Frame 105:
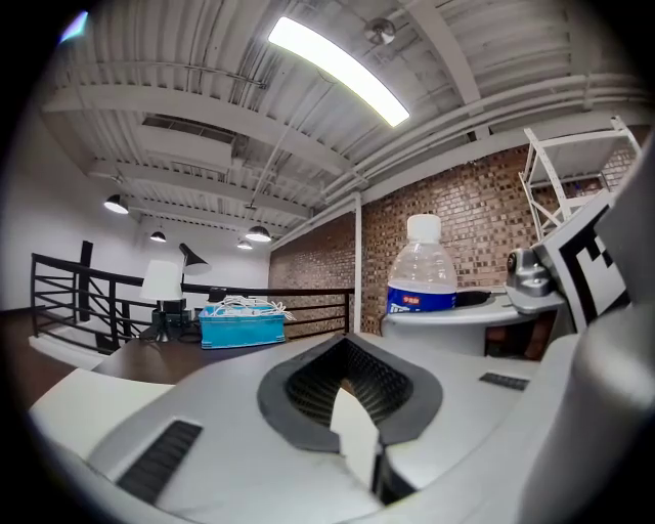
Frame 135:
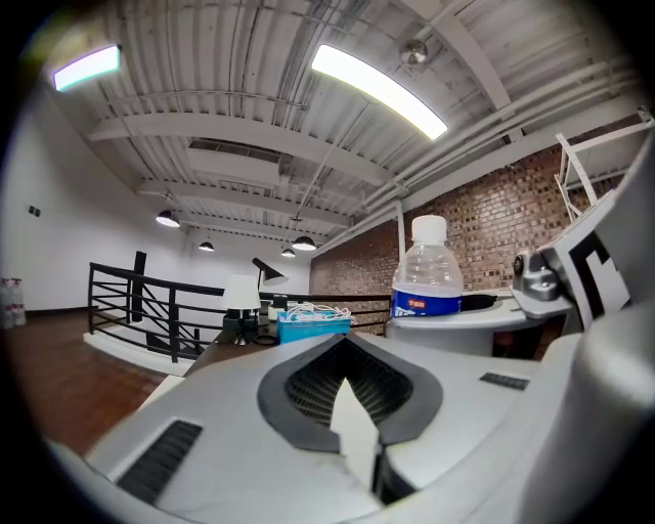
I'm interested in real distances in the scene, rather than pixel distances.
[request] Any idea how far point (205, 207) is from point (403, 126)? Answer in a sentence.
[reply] My estimate is 4.55 m.
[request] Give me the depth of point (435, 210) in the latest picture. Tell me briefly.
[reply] Roughly 1.84 m from the viewpoint.
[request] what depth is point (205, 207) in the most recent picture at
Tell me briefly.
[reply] Approximately 3.20 m.
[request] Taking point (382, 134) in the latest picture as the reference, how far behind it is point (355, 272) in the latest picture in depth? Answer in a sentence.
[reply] Point (355, 272) in the latest picture sits 1.89 m further back.
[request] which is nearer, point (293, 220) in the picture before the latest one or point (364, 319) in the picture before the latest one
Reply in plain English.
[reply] Going with point (364, 319) in the picture before the latest one.
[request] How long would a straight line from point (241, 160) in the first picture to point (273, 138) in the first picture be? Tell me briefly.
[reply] Around 0.62 m.
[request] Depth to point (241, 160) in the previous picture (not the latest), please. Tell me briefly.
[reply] Roughly 1.68 m.
